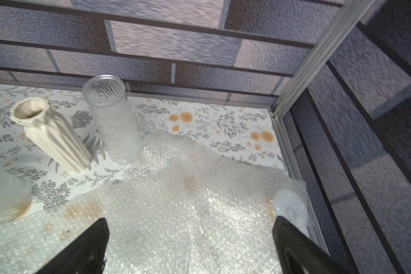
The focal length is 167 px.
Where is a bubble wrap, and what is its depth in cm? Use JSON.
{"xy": [180, 226], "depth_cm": 36.3}
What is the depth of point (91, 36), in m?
0.45
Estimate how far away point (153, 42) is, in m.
0.47
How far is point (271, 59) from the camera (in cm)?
50.6
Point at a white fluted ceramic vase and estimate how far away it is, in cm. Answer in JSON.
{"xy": [51, 136], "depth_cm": 28.9}
